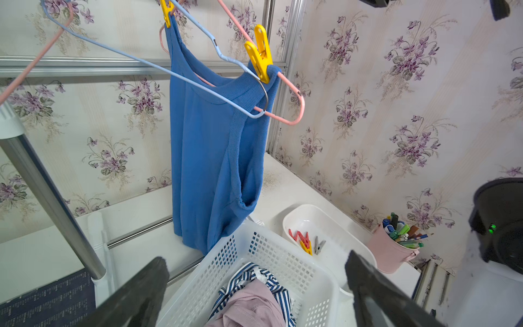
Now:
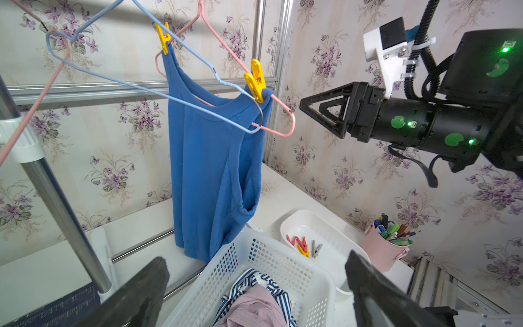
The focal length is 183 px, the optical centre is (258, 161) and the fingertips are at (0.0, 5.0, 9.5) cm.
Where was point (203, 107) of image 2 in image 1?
[204, 86]
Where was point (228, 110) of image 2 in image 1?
[230, 91]
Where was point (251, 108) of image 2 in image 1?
[255, 90]
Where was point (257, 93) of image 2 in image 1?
[261, 71]
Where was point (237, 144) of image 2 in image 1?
[238, 129]
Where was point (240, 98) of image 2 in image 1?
[243, 77]
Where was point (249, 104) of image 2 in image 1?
[253, 85]
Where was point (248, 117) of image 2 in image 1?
[251, 99]
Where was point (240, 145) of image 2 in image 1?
[241, 131]
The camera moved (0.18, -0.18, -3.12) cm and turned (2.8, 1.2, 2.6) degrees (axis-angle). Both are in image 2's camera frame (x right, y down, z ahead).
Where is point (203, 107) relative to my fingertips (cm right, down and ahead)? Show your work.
In image 1: (204, 86)
Lens distortion: small
Without the rotation = (204, 86) rotated by (-2.8, -1.2, -2.6) degrees = (198, 98)
Disparity in y = 98 - 107 = -9 px, too small to triangulate
Depth ≈ 29.7 cm
Right of the camera ≈ -8.8 cm
Down from the camera ≈ -8.2 cm
From the fingertips = (right, down, depth) - fingertips = (-8.8, -8.2, 29.7) - (0.0, 5.0, 9.5) = (-8.8, -13.2, 20.2) cm
Would the fingertips close on that exact spot? no
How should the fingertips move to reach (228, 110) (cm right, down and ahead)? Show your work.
In image 1: (230, 91)
Lens distortion: small
Without the rotation = (230, 91) rotated by (-2.8, -1.2, -2.6) degrees = (224, 102)
Disparity in y = 102 - 110 = -8 px, too small to triangulate
Depth ≈ 27.2 cm
Right of the camera ≈ -4.4 cm
Down from the camera ≈ -7.1 cm
From the fingertips = (right, down, depth) - fingertips = (-4.4, -7.1, 27.2) - (0.0, 5.0, 9.5) = (-4.4, -12.1, 17.7) cm
Would the fingertips close on that exact spot? no
